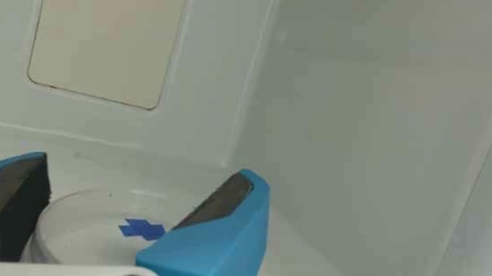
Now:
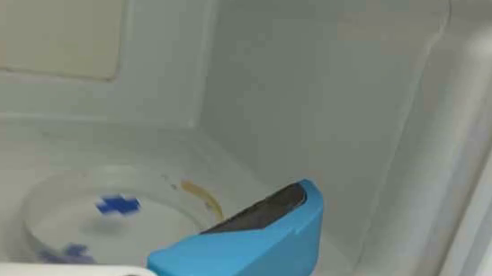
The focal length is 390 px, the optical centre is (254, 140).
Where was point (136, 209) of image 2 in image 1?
moved
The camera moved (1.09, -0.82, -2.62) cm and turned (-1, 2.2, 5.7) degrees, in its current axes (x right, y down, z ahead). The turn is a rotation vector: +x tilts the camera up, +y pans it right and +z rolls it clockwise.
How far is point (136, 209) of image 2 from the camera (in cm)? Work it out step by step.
Match in image 1: it moved, so can't triangulate
Estimated depth ≈ 24.8 cm
